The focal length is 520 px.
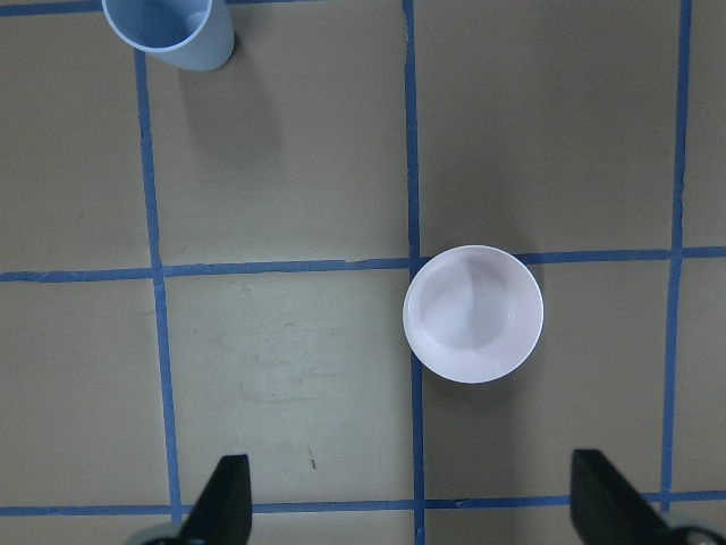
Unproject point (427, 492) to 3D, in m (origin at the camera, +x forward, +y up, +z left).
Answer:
(0.520, -0.219, -0.059)

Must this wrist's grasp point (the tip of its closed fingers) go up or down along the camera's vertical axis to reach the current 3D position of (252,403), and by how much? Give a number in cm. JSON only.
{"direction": "down", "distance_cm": 7.1}

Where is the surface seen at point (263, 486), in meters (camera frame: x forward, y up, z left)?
(0.523, -0.214, 0.104)

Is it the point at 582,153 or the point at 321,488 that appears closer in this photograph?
the point at 582,153

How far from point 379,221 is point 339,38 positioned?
0.169 meters

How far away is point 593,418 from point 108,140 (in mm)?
530

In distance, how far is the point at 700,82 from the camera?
0.469 m

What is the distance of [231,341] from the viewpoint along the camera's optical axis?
19.91 inches

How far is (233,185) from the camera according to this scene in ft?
1.603

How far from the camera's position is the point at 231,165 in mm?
487

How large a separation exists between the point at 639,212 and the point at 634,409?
18.9 centimetres

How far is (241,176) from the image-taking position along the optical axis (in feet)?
1.600

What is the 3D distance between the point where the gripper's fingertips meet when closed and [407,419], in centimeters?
36.2

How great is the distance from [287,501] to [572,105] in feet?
1.529

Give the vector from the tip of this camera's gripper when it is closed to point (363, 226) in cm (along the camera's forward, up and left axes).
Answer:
(33.1, 10.1, 1.6)

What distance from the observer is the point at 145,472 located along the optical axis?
1.716 ft

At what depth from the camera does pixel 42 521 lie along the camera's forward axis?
0.531m

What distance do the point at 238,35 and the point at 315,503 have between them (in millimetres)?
452

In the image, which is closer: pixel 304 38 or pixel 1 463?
pixel 304 38

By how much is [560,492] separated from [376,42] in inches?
18.25

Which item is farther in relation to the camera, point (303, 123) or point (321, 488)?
point (321, 488)

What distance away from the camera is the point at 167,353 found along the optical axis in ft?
1.668

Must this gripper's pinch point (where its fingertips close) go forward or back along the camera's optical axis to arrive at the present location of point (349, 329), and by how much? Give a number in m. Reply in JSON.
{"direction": "forward", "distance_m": 0.342}

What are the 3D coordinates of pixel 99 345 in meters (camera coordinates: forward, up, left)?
(0.508, -0.072, 0.261)

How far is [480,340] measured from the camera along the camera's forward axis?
1.635 ft
